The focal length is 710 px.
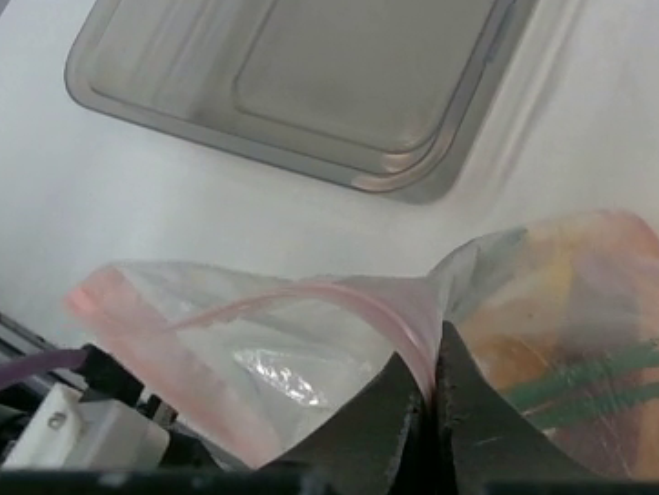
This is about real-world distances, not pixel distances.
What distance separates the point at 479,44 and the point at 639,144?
0.462 feet

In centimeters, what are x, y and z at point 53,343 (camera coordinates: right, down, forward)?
(-21.2, 7.5, 58.2)

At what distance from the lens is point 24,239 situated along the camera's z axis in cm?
63.7

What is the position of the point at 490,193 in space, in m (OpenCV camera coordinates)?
(0.108, -0.036, 0.469)

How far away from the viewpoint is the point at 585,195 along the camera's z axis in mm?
440

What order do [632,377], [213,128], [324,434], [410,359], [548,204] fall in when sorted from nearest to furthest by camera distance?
1. [324,434]
2. [410,359]
3. [632,377]
4. [548,204]
5. [213,128]

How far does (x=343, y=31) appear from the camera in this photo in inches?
22.37

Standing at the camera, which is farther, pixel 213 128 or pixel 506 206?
pixel 213 128

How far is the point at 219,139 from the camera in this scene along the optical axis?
0.575 meters

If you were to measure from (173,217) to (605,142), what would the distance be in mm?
327

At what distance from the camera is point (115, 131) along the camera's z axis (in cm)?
63.7

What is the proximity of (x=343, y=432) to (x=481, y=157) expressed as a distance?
1.337ft

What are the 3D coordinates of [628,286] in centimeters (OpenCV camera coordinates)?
(18.0, 2.3, 40.8)

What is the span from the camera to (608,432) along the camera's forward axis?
36.3 centimetres

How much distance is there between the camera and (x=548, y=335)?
0.399m

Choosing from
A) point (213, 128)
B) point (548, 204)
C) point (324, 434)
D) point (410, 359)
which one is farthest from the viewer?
point (213, 128)

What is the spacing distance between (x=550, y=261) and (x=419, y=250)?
0.291ft

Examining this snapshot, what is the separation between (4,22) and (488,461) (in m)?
0.783

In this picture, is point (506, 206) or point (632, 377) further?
point (506, 206)

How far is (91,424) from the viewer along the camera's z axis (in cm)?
23.9

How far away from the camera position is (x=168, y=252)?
567 mm

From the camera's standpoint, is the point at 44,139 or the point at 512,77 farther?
the point at 44,139

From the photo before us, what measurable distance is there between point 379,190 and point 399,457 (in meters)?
0.423
